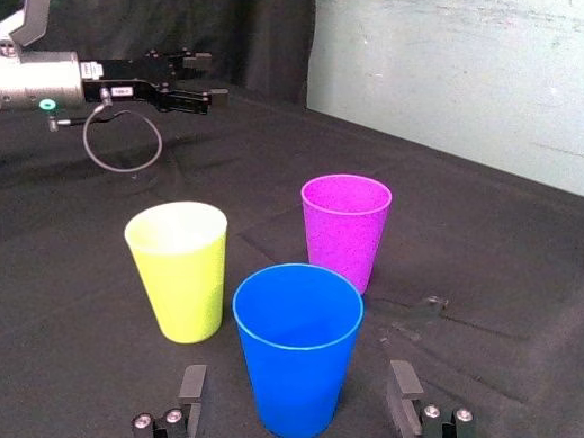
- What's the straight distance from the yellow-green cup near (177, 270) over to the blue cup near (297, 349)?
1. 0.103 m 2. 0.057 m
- 1
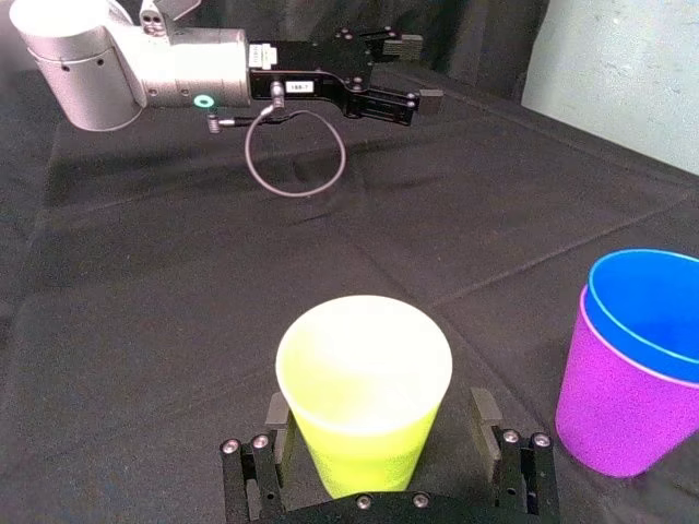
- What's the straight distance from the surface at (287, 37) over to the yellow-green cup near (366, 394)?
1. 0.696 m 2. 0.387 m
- 1
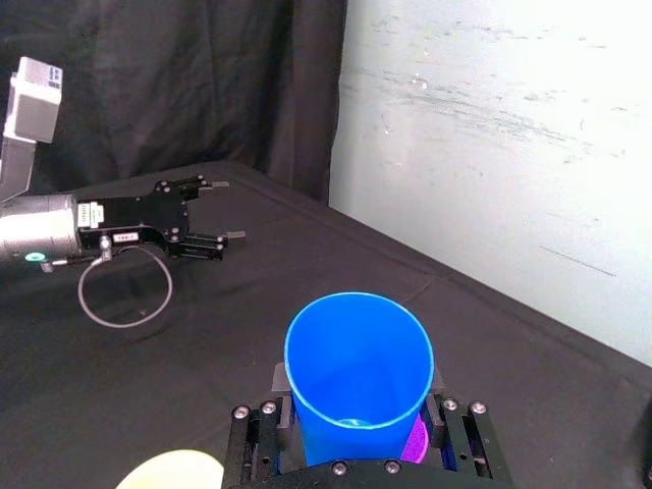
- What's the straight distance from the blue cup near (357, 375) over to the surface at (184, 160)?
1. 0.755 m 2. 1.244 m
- 1
